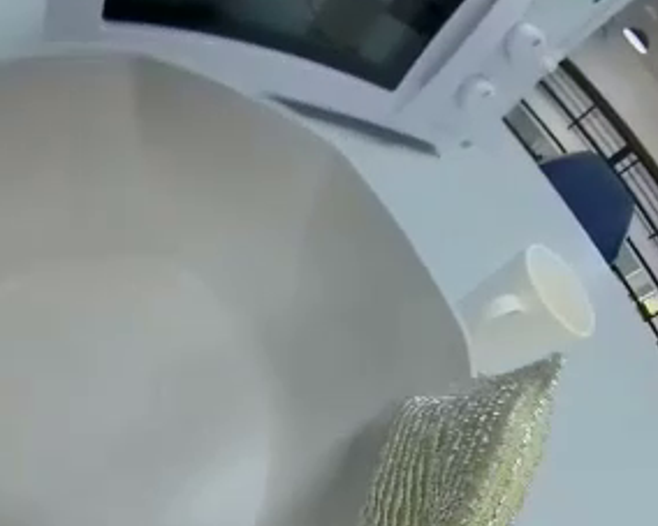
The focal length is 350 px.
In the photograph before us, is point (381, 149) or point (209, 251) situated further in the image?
point (381, 149)

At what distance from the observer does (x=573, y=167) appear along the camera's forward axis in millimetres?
968

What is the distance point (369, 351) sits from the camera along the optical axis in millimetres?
171

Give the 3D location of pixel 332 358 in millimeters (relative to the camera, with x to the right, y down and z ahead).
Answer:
(0, 49, 183)

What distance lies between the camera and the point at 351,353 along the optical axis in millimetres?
178

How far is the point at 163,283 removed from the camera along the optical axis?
0.204 metres

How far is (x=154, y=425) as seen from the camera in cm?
15.7

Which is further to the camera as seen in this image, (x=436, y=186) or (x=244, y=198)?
(x=436, y=186)

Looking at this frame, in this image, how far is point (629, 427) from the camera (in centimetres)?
29.7

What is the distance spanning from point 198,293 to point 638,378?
58.9 cm

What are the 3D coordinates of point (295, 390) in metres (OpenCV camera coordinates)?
(-0.020, 0.066, 0.185)

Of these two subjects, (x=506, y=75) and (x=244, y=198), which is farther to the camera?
(x=506, y=75)

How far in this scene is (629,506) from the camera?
21.5 centimetres

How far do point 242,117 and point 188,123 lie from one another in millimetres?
27

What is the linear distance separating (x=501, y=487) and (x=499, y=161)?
2.020 feet

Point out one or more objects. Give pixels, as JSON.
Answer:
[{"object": "yellow-green mesh scrubber", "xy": [455, 455]}]

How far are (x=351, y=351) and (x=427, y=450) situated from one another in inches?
3.22

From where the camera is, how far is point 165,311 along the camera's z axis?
0.194m
